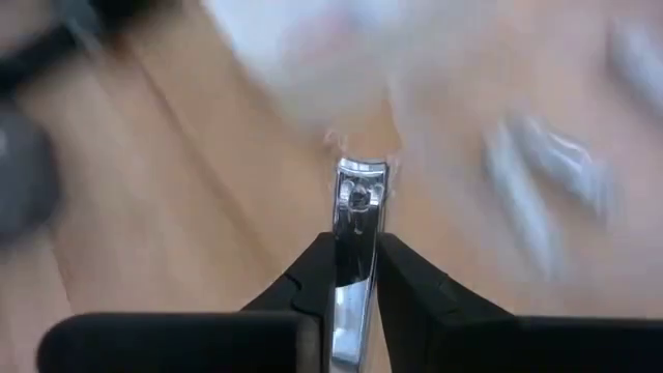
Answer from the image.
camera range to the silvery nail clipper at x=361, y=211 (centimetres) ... 10
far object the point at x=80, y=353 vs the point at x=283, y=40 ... point at x=283, y=40
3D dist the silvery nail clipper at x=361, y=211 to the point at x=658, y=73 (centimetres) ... 24
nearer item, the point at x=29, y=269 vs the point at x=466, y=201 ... point at x=466, y=201
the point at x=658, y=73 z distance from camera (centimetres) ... 21
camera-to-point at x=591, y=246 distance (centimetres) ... 19
